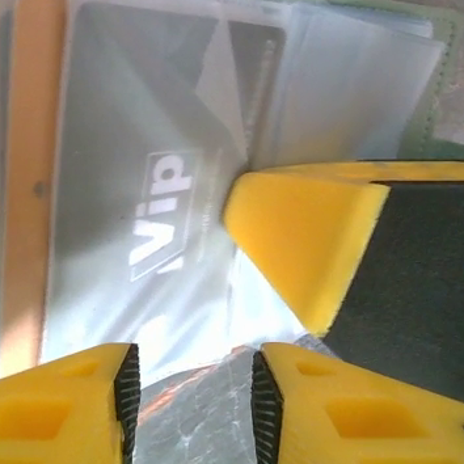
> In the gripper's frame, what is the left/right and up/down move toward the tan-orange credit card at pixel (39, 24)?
2.7 cm to the left and 5.7 cm up
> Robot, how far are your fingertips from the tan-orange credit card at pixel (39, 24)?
Around 6.7 cm
